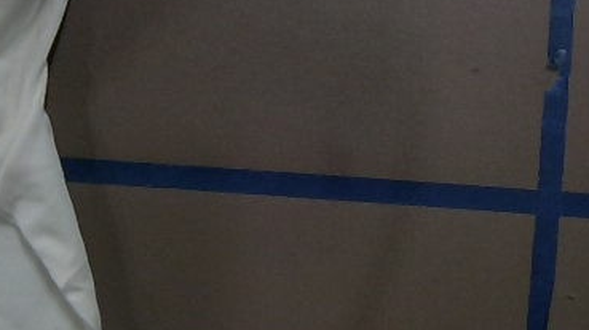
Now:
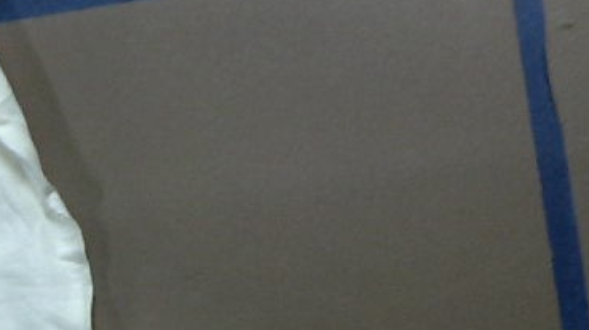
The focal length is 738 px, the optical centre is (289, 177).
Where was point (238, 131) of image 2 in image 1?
[281, 328]
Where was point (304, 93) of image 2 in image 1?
[344, 307]
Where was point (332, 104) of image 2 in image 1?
[366, 321]
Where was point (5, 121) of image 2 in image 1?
[78, 289]
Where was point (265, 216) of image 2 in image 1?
out of view
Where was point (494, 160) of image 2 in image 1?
out of view
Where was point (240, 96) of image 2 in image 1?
[288, 297]
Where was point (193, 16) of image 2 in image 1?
[261, 218]
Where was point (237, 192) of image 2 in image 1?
out of view
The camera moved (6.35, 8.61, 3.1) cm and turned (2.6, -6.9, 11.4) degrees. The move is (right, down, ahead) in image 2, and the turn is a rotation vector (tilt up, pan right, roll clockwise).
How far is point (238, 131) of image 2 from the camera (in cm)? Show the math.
Match in image 1: (281, 328)
Lens distortion: small
Without the rotation = (281, 328) rotated by (-2.6, 6.9, -11.4) degrees = (404, 354)
Parallax in y = 354 - 131 = 223 px
Pixels from centre = 354 - 177 = 177 px
Depth = (focal length * move down - pixels from centre * move ahead) / parallax = (738 * 8.61 - 177 * 3.1) / 223 = (6354.18 - 548.7) / 223 = 5805.48 / 223 = 26.0 cm
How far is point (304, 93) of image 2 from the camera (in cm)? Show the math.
Match in image 1: (344, 307)
Lens distortion: small
Without the rotation = (344, 307) rotated by (-2.6, 6.9, -11.4) degrees = (464, 322)
Parallax in y = 322 - 93 = 229 px
Pixels from centre = 322 - 177 = 145 px
Depth = (focal length * move down - pixels from centre * move ahead) / parallax = (738 * 8.61 - 145 * 3.1) / 229 = (6354.18 - 449.5) / 229 = 5904.68 / 229 = 25.8 cm
